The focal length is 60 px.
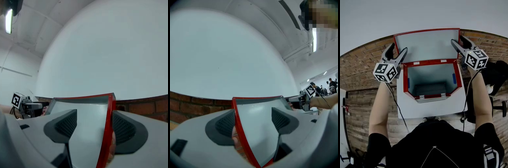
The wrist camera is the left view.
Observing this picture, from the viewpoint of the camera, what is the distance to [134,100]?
0.357ft

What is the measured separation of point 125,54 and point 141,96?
12.8 centimetres

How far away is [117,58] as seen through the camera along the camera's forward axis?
15.3 cm

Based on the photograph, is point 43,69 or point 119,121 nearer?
point 119,121

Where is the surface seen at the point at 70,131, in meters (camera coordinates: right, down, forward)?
(-0.028, 0.090, 0.098)

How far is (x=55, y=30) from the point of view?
47.45 inches

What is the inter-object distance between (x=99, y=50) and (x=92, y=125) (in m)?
0.25

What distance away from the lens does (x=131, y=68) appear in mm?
120

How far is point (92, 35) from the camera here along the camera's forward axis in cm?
26.1

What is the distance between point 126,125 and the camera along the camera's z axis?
0.192 ft

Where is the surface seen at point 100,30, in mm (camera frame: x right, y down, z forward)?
(72, -274, 230)

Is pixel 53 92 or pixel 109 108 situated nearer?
pixel 109 108

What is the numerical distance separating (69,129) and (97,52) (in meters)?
0.26

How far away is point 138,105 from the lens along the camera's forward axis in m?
0.17

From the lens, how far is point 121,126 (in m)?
0.07

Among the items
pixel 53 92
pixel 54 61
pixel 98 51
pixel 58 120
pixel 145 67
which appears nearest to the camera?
pixel 58 120

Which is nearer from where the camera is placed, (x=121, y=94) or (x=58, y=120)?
(x=58, y=120)

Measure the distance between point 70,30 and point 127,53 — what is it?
2.512ft

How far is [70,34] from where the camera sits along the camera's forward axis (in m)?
0.53

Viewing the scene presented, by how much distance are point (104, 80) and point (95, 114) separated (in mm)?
102

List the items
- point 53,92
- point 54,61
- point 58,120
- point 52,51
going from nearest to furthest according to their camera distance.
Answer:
point 58,120
point 53,92
point 54,61
point 52,51

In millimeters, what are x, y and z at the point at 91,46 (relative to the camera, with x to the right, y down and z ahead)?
(31, -181, 247)

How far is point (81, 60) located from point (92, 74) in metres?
0.11
